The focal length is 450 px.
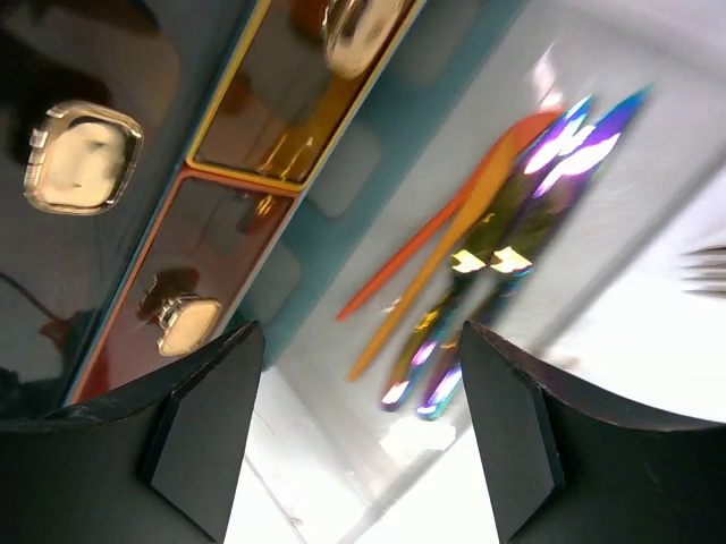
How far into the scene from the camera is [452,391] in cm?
27.9

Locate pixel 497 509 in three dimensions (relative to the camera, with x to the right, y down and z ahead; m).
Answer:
(0.034, 0.059, 0.109)

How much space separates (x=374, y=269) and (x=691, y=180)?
0.18m

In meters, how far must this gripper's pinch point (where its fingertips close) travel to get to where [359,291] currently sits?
0.17

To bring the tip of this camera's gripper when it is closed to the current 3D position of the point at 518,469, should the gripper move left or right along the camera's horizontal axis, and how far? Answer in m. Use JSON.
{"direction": "right", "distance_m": 0.034}

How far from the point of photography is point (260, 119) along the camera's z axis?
0.19m

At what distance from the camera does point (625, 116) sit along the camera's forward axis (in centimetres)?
22.9

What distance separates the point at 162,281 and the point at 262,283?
15.1 cm

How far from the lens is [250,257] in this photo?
248 mm

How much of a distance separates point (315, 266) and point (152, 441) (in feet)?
0.88

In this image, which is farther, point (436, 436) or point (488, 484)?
point (436, 436)

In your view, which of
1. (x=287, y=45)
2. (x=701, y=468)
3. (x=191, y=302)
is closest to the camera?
(x=701, y=468)

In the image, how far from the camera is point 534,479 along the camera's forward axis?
0.278ft

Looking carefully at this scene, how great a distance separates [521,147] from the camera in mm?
257

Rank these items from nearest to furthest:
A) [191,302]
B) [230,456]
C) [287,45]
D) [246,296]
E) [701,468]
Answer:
[701,468], [230,456], [287,45], [191,302], [246,296]

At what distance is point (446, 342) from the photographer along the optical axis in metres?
0.28

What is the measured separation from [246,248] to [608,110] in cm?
20.6

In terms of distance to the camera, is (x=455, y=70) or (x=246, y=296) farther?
(x=246, y=296)

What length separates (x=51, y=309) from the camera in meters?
0.19

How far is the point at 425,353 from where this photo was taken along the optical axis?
0.29 m

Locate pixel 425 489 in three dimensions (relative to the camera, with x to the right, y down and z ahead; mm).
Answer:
(43, 142, 287)

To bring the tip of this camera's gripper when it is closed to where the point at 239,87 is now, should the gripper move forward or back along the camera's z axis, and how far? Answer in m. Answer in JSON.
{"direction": "forward", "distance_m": 0.021}

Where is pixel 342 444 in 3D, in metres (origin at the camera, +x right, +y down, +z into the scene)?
(-0.012, 0.127, 0.324)

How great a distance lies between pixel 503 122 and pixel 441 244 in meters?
0.08

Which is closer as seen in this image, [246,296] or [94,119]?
[94,119]

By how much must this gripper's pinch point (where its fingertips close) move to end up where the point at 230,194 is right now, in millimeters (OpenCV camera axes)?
(-59, -56, 57)

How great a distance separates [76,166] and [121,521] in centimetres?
11.3
